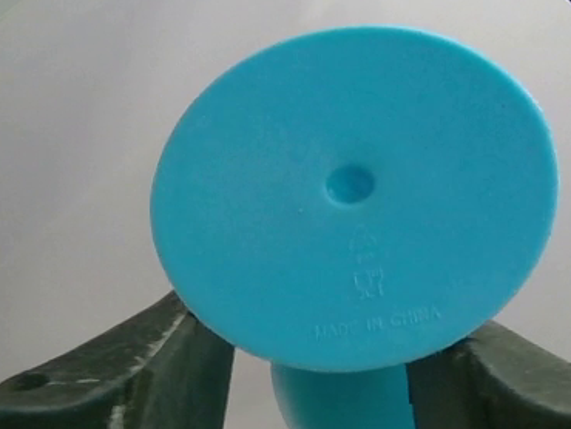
Assess if the spot at (x=551, y=378) is at a larger distance from the camera than the spot at (x=0, y=190). Yes or no? No.
Judging from the image, how far is the spot at (x=537, y=341) from the spot at (x=178, y=253)? 24.5 inches.
Has the spot at (x=178, y=253) got more than 9 inches of space between it and the camera? Yes or no? No.
How much distance separates the camera from the spot at (x=537, y=341)? 25.0 inches.
Let me know the depth of the spot at (x=426, y=170). 3.7 inches.
Using depth, how far is the spot at (x=426, y=170) from the spot at (x=551, y=378)? 1.4 inches.
Please tell me the depth of the spot at (x=486, y=218) as seen from the camera. 3.6 inches.
